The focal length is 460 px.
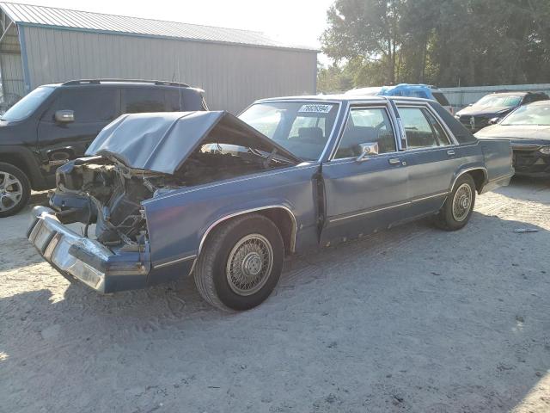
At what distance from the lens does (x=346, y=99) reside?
178 inches

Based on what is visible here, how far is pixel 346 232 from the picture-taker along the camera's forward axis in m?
4.30

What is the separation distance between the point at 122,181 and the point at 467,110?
15448mm

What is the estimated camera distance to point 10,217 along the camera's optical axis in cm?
645

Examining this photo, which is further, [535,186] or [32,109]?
[535,186]

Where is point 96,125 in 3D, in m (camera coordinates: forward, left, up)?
(7.06, 2.76, 1.26)

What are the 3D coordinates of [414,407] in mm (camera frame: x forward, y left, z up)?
(2607, -799, -1149)

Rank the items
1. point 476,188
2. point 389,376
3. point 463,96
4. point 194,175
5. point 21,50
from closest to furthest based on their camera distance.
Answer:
1. point 389,376
2. point 194,175
3. point 476,188
4. point 21,50
5. point 463,96

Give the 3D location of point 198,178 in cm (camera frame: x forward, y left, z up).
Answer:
(386, 64, 24)

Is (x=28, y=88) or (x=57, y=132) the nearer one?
(x=57, y=132)

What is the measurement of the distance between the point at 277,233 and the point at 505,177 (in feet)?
14.1

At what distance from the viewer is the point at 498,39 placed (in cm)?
3366

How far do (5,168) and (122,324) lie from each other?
4167mm

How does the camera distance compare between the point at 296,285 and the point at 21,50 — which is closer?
the point at 296,285

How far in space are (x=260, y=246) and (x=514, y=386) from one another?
197cm

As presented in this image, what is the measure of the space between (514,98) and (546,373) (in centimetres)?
1580

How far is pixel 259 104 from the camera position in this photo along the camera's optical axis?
5.23 meters

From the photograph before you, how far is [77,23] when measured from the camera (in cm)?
1386

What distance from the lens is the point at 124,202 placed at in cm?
396

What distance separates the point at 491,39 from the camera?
33.6 meters

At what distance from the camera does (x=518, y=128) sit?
932 cm

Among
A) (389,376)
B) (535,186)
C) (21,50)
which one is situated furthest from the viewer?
(21,50)

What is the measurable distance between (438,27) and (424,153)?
35.1 metres
